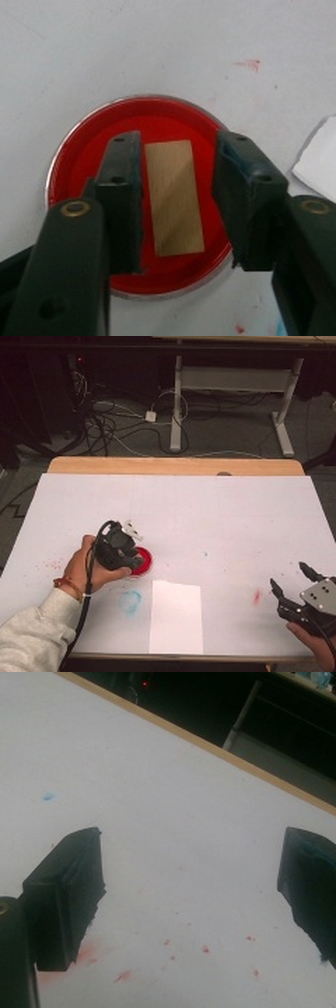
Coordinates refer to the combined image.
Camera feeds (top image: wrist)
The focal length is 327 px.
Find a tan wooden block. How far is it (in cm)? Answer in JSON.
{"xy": [174, 197], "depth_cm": 9.2}
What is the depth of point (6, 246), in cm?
13.6
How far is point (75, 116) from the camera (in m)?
0.145
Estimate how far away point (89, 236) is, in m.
0.064
